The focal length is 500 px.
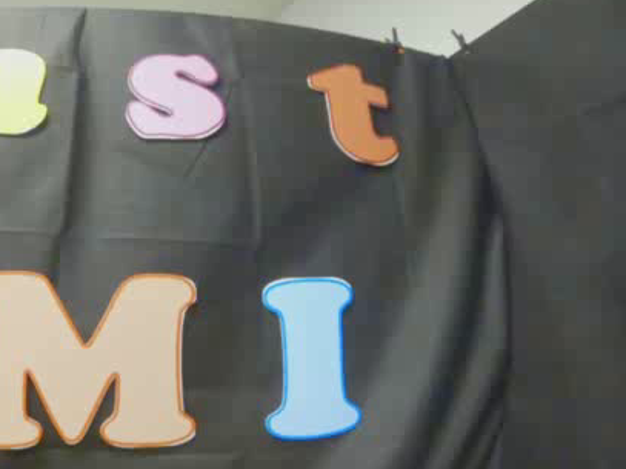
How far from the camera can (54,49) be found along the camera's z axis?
0.851 metres

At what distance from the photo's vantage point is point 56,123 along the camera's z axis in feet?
2.576

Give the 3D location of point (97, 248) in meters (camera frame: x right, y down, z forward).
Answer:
(-0.329, 0.022, 0.725)

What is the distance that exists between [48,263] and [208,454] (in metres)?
0.419

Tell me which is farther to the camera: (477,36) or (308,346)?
(477,36)

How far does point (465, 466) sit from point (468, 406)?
125mm

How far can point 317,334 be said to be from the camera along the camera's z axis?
0.791 m

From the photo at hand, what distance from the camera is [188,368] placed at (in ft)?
2.334

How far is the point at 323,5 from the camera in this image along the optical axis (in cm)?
181.4

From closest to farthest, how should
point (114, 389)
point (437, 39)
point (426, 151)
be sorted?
point (114, 389) < point (426, 151) < point (437, 39)

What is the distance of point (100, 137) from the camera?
2.633 ft

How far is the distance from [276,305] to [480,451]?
19.78 inches

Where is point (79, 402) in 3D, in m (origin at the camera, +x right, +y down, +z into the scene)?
(-0.321, 0.278, 0.626)

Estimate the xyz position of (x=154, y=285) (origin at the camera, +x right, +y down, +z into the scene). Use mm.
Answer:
(-239, 88, 735)

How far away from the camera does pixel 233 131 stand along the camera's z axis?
897 mm

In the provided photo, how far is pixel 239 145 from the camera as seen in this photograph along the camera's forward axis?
0.889m

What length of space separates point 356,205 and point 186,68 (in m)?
0.438

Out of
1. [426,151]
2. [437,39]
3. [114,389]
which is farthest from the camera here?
[437,39]

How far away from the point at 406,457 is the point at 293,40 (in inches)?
37.63

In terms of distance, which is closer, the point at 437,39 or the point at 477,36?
the point at 477,36

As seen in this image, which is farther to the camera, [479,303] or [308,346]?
[479,303]

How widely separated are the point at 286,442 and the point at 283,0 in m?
2.039

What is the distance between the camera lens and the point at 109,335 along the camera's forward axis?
0.680 meters
